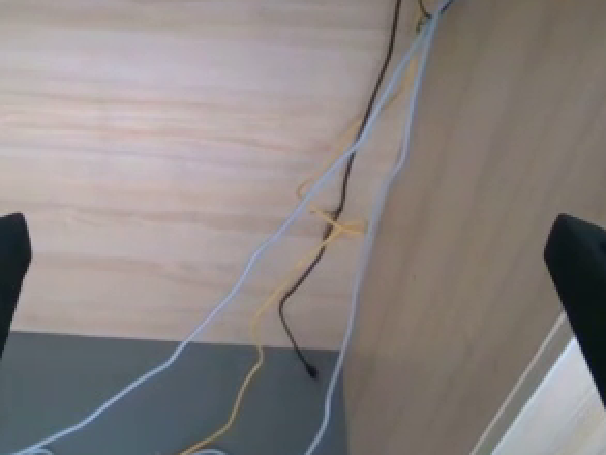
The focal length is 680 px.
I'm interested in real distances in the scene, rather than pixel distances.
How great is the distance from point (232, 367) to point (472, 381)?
26.85 inches

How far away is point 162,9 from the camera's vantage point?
865 mm

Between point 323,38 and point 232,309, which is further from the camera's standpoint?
point 232,309

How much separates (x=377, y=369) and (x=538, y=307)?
50.2cm

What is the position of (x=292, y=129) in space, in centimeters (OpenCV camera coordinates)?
(-1.6, -13.5, 98.7)

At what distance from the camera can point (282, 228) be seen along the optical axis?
1115 mm

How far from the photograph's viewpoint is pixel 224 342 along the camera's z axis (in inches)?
51.65

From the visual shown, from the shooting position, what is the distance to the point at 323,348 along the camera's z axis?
51.86 inches

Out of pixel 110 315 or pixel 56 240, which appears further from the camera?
pixel 110 315

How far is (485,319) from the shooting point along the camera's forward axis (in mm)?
653

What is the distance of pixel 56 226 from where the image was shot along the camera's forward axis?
1.114 m

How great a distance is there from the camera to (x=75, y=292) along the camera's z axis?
1222mm

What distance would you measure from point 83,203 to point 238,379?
430 millimetres

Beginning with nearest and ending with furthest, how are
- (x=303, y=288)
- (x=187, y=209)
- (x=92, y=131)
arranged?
(x=92, y=131) < (x=187, y=209) < (x=303, y=288)

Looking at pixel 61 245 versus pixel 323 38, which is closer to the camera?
pixel 323 38

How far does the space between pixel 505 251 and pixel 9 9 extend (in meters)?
0.661

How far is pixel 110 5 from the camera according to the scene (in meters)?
0.861

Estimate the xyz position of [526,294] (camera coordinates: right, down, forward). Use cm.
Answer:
(17.9, 5.6, 57.8)

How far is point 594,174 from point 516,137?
142 mm

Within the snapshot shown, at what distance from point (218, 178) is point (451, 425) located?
0.512m

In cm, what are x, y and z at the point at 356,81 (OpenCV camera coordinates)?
(6.9, -18.9, 93.7)

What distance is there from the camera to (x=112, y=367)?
1253 millimetres

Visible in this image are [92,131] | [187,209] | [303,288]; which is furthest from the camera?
[303,288]
